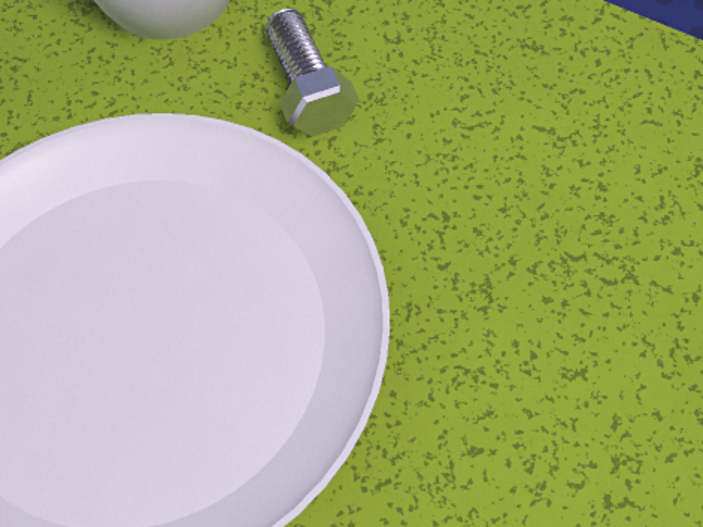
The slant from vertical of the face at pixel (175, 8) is 10 degrees.
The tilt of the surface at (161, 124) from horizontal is 38 degrees.
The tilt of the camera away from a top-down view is 29 degrees.
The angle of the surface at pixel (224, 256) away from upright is 90 degrees.
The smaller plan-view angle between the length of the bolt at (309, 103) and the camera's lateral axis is 70 degrees.
